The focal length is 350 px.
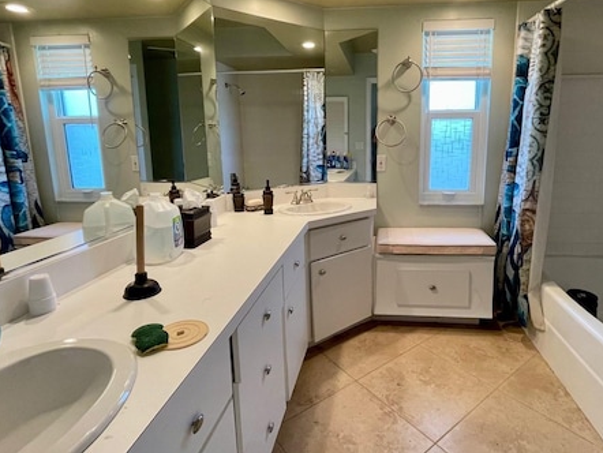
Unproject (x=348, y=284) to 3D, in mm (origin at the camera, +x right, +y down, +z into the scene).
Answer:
(308, 339, 2154)

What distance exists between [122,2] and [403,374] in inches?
84.5

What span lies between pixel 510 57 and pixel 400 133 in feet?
2.85

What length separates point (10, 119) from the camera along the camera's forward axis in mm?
1028

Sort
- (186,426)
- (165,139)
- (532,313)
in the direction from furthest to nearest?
(532,313) → (165,139) → (186,426)

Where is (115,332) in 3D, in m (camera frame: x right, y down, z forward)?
(-0.43, 0.24, 0.93)

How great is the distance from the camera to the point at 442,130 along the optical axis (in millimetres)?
2279

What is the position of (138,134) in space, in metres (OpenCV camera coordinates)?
(-0.63, -0.38, 1.45)

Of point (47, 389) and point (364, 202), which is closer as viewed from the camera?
point (47, 389)

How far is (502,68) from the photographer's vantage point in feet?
6.83

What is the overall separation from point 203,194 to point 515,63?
207 centimetres

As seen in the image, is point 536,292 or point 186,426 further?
point 536,292

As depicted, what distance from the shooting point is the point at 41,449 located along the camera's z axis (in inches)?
29.9

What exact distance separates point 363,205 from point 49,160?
1640mm

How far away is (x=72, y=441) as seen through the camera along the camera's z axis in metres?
0.60

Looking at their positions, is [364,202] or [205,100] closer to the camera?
[205,100]

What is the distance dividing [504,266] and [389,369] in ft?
3.28

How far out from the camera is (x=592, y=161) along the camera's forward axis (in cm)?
213

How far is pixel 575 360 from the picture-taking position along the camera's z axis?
5.33ft

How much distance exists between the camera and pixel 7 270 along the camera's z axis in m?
1.03

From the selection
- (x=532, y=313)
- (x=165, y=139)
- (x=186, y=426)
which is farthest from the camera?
(x=532, y=313)

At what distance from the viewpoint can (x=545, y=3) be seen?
1.90 metres

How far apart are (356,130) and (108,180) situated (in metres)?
1.56
